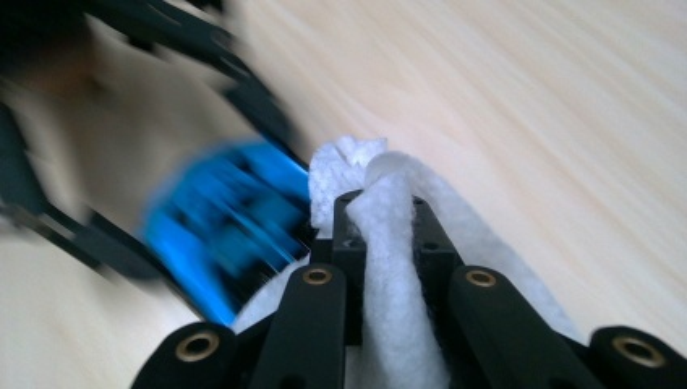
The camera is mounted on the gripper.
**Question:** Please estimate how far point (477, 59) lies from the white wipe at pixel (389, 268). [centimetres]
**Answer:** 16.2 cm.

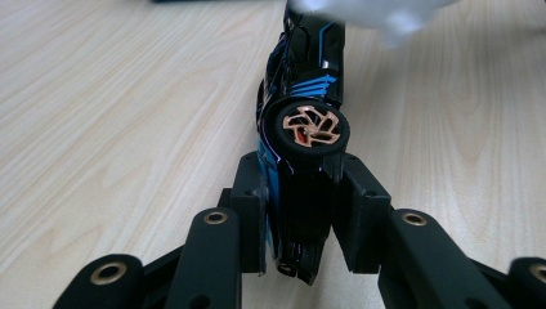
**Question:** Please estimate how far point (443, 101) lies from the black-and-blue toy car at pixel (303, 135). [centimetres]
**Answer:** 15.0 cm.

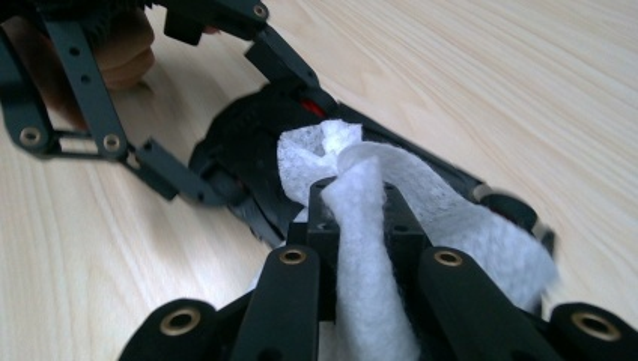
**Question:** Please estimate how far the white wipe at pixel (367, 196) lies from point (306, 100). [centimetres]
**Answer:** 8.3 cm.

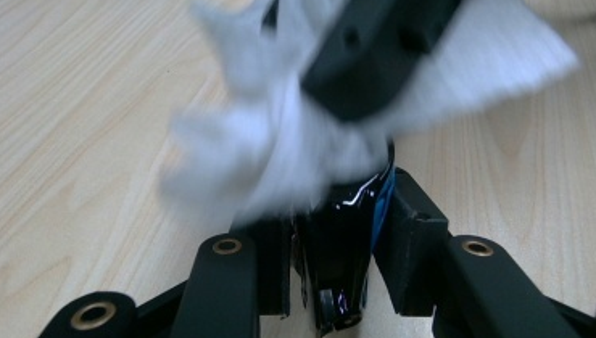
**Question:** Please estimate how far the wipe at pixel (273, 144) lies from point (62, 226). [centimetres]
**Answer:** 12.6 cm.

